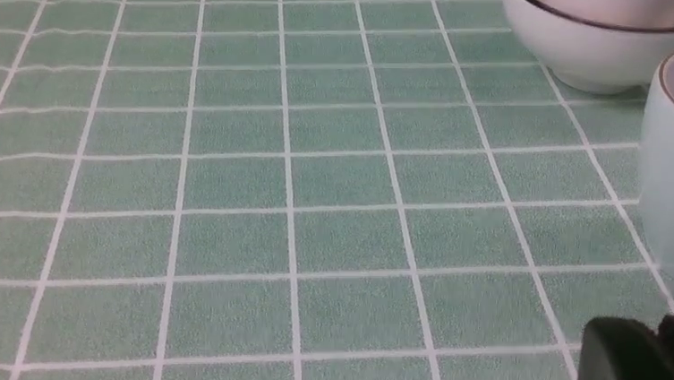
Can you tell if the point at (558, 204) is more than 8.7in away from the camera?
Yes.
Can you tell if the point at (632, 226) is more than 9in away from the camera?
Yes.
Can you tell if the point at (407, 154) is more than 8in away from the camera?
Yes.
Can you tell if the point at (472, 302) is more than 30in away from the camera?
No.
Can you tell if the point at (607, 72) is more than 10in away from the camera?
Yes.
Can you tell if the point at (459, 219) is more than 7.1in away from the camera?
Yes.
